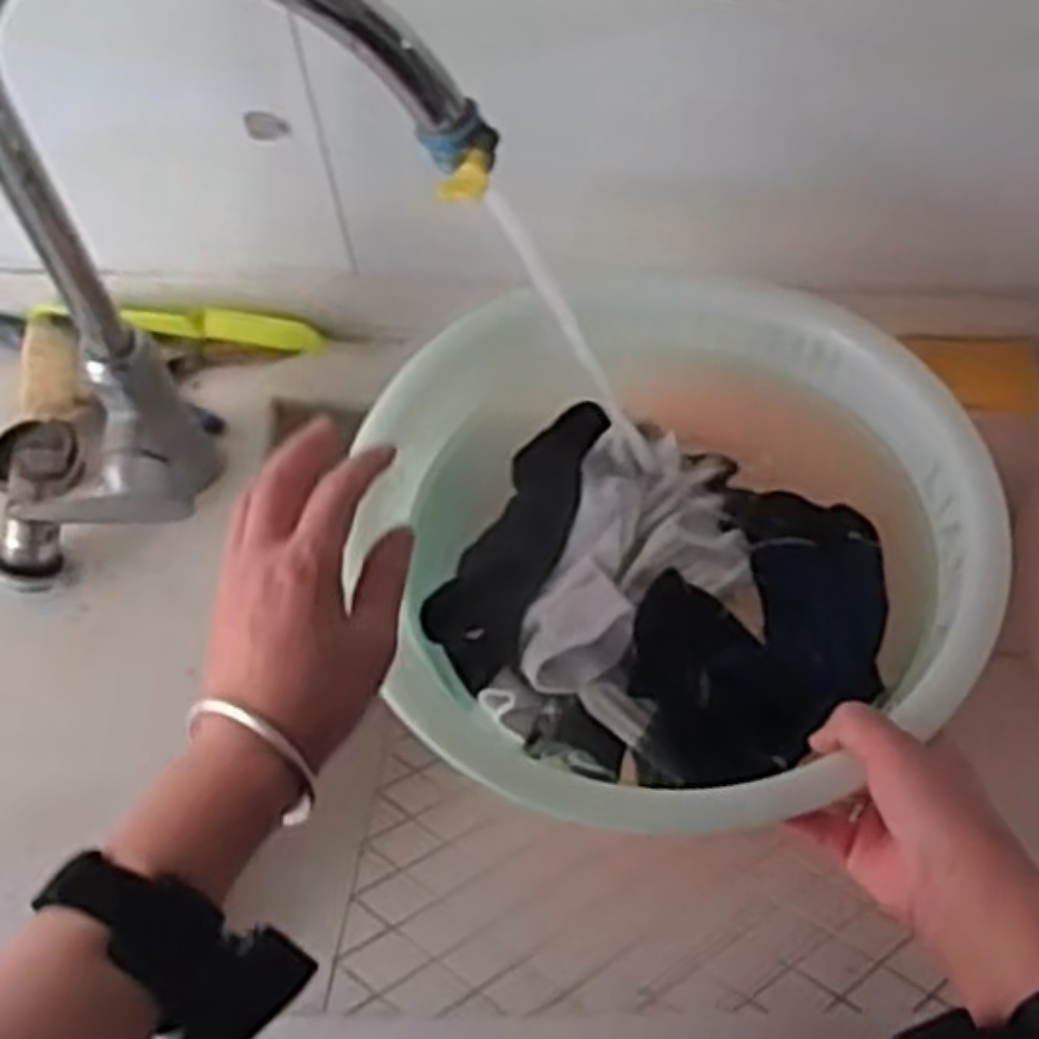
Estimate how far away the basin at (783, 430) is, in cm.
67.6
